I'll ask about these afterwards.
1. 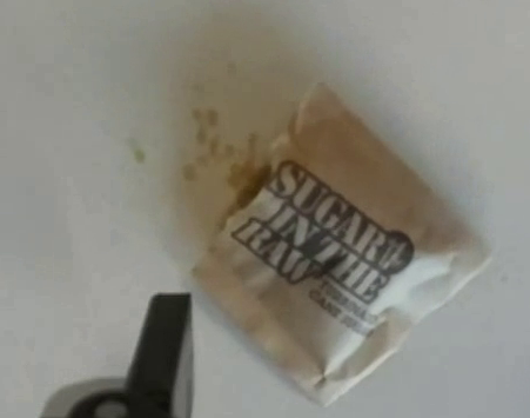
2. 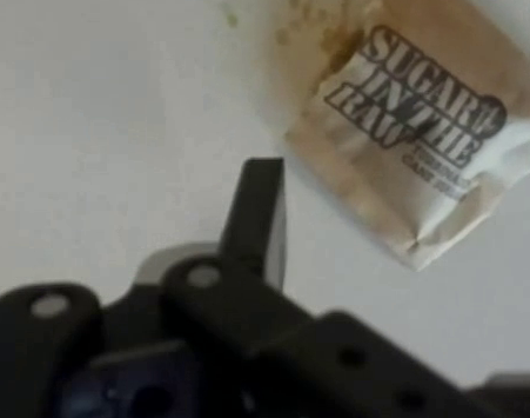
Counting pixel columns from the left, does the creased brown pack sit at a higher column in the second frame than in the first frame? yes
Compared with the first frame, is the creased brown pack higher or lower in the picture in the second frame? higher
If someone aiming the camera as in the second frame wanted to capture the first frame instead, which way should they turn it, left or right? right
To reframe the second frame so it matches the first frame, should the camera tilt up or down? up
